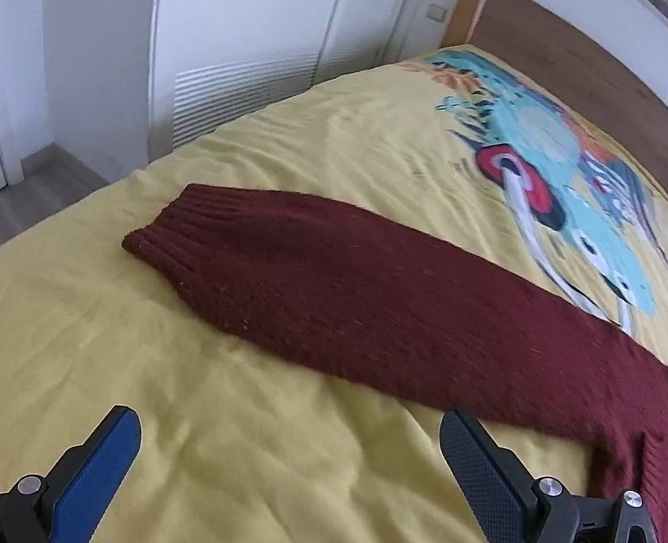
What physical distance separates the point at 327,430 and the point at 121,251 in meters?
0.19

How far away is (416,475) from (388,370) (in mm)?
68

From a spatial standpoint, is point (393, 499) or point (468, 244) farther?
point (468, 244)

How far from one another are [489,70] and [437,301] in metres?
1.28

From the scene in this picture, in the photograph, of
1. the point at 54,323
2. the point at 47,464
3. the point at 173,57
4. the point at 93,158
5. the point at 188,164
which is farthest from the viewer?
the point at 93,158

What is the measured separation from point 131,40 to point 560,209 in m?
0.85

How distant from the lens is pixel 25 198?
77.3cm

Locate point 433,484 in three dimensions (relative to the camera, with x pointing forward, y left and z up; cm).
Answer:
(17.5, -6.3, -12.2)

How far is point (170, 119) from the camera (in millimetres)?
680

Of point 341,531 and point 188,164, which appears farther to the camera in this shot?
point 188,164

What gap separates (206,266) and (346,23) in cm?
127.2

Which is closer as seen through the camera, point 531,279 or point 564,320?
point 564,320

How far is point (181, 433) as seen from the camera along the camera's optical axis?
6.33 inches

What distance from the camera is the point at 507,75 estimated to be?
44.50 inches

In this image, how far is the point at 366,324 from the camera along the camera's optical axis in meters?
0.23

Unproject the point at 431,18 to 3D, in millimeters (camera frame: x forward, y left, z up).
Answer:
(1381, -525, 1259)

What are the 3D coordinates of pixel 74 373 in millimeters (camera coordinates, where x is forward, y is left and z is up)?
(161, 152, -58)

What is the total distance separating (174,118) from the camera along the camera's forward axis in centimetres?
68.7

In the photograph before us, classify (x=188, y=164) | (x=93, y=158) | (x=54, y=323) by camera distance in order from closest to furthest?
(x=54, y=323), (x=188, y=164), (x=93, y=158)

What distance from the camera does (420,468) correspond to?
0.594ft

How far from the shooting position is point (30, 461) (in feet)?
0.38

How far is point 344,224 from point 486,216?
20.7 cm

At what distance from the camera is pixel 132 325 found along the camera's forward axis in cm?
19.3
